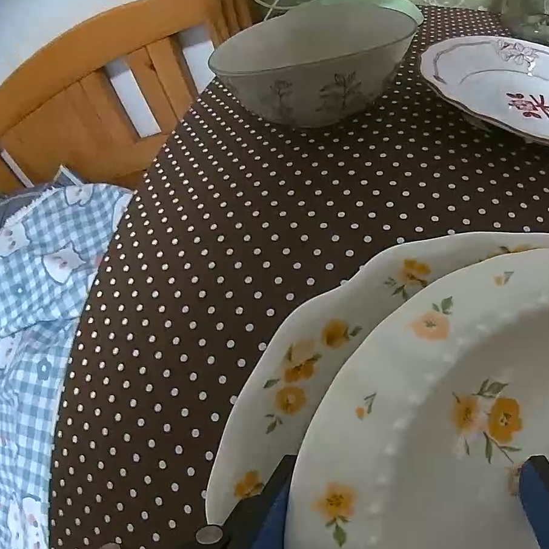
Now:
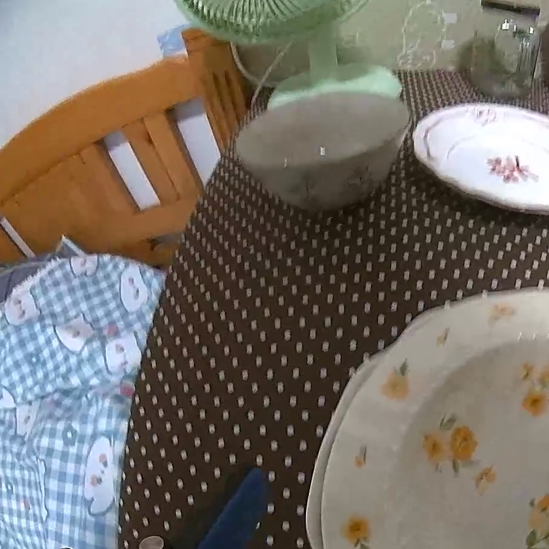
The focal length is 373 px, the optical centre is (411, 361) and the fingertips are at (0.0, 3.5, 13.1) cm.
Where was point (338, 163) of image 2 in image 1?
[316, 67]
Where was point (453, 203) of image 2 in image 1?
[460, 133]
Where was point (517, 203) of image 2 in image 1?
[537, 137]
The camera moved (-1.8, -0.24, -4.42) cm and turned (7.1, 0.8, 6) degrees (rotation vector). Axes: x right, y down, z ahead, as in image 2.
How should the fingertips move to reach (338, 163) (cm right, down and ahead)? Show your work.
In image 1: (316, 67)
Lens distortion: too large to triangulate
Depth by eye ≈ 19.0 cm
Right of the camera ≈ -4.2 cm
Down from the camera ≈ -11.4 cm
Offset = (right, down, depth) - fingertips = (-4.2, -11.4, 19.0) - (0.0, 3.5, 13.1) = (-4.2, -14.9, 5.9) cm
If I closed now, would that point be between the fingertips? no
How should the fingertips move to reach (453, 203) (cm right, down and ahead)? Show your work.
In image 1: (460, 133)
Lens distortion: large, but it has little effect on this depth
Corrected for the turn = (460, 133) rotated by (-7.1, -0.8, -6) degrees = (432, 189)
Shift in x = 432 - 453 = -21 px
Pixels from centre = 432 - 411 = 21 px
Depth = (focal length × move right - pixels from centre × move ahead) / shift = (373 × (-1.8) - 21 × (-4.42)) / (-21) = (-671.4 - (-92.82)) / (-21) = -578.58 / (-21) = 27.6 cm
Right of the camera ≈ 3.3 cm
Down from the camera ≈ -12.5 cm
Offset = (right, down, depth) - fingertips = (3.3, -12.5, 27.6) - (0.0, 3.5, 13.1) = (3.3, -16.0, 14.5) cm
If I closed now, would that point be between the fingertips? no
